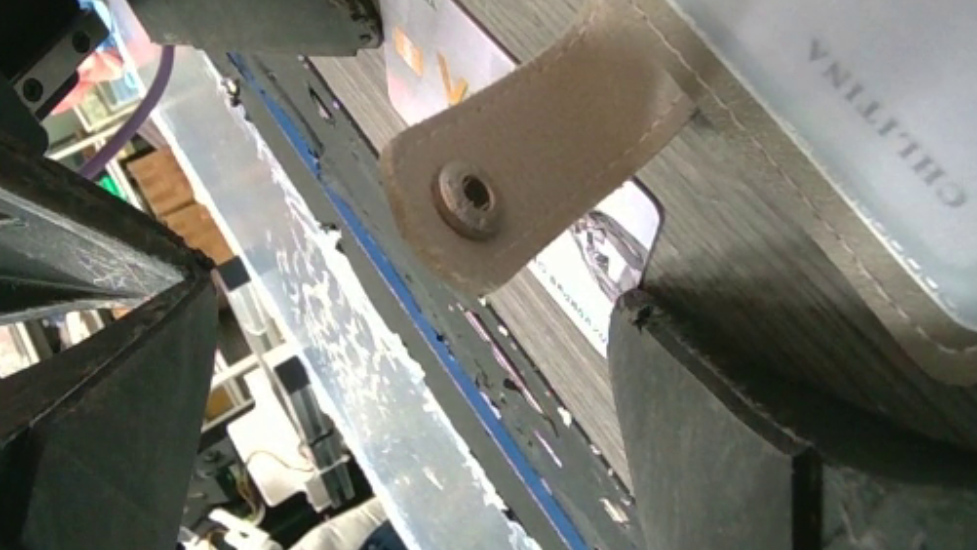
- fingertips to the white VIP card at (447, 59), forward component along the gripper's axis only (meters)? No need to be exact.
- 0.05 metres
